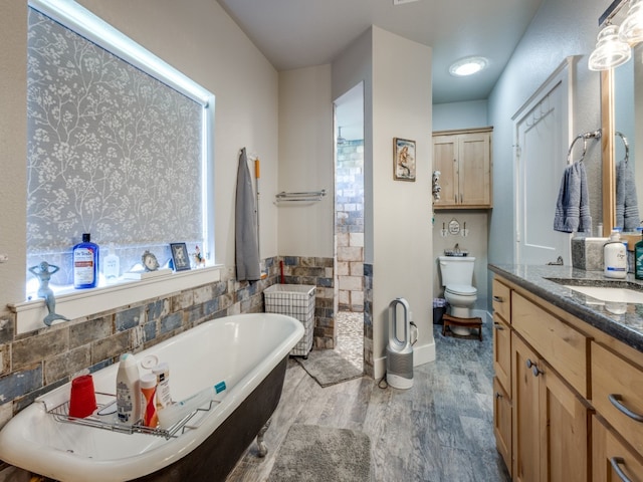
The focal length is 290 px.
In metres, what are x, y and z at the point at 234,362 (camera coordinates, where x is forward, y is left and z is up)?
(1.76, 0.53, -0.74)

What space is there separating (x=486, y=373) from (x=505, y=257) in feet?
4.01

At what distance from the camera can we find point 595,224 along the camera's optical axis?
1576 mm

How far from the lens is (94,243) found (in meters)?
1.32

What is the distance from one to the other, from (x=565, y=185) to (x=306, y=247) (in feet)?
6.87

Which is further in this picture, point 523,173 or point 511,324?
point 523,173

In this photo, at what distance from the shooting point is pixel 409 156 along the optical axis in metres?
2.52

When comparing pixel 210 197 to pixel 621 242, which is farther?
pixel 210 197

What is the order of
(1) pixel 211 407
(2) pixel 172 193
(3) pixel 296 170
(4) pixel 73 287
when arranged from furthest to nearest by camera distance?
(3) pixel 296 170 → (2) pixel 172 193 → (4) pixel 73 287 → (1) pixel 211 407

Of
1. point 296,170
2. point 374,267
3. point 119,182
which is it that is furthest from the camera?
point 296,170

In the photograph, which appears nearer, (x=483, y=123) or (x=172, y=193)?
(x=172, y=193)

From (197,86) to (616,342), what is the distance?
2.32 metres

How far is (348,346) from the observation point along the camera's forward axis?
10.0 ft

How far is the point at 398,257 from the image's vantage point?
2.52m

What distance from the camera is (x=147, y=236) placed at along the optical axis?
1.62m

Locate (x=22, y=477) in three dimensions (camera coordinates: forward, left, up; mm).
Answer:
(953, 992, -785)

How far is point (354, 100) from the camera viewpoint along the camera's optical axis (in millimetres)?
2852

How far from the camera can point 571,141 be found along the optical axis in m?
1.76

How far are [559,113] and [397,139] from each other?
3.55 feet

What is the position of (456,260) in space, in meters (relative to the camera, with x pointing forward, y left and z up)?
(3.55, -1.67, -0.24)

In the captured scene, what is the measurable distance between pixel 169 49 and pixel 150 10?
18cm

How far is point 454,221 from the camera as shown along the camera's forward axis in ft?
12.4

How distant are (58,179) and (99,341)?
2.35 ft
